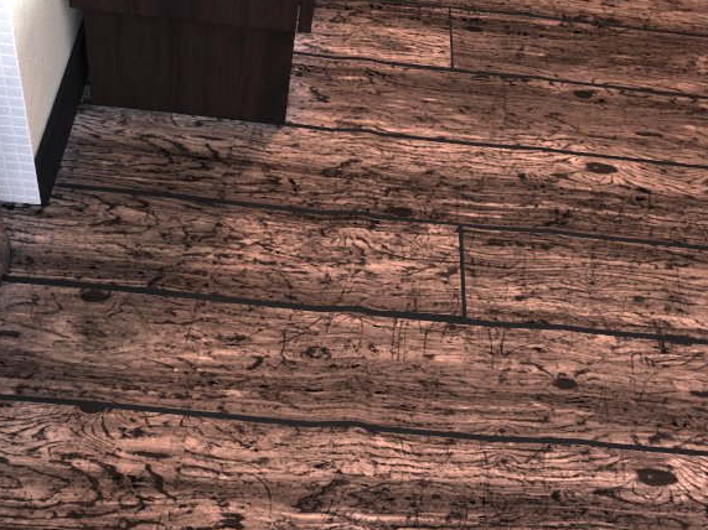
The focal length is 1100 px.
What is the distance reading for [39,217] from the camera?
5.41ft

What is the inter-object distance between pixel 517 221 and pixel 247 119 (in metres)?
0.49

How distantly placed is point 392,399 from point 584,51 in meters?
0.94

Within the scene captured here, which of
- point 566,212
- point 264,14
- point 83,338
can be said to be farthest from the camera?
point 566,212

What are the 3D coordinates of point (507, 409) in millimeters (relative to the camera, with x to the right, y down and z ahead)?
(212, 199, 1511)

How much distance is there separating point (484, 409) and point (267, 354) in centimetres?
31

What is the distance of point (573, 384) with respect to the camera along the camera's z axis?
1.55 m

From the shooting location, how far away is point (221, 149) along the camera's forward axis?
180 centimetres

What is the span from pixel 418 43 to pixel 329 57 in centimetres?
18

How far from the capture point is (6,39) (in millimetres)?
1410

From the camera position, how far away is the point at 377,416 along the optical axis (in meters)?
1.48

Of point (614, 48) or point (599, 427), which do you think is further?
point (614, 48)

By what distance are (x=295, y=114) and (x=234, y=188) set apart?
22 cm

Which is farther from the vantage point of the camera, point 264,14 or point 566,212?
point 566,212

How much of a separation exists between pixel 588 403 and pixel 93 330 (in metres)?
0.70

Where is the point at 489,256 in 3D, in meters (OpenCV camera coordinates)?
(0.21, -0.01, 1.70)

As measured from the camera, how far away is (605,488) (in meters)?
1.45

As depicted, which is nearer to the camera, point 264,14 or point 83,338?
point 83,338

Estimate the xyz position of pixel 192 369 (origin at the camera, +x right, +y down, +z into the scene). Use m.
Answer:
(-0.22, 0.14, 1.49)

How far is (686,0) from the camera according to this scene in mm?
2286

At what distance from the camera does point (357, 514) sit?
138cm

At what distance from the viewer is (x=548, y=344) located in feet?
5.24

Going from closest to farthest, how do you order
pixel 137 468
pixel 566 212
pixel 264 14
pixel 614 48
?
pixel 137 468
pixel 264 14
pixel 566 212
pixel 614 48
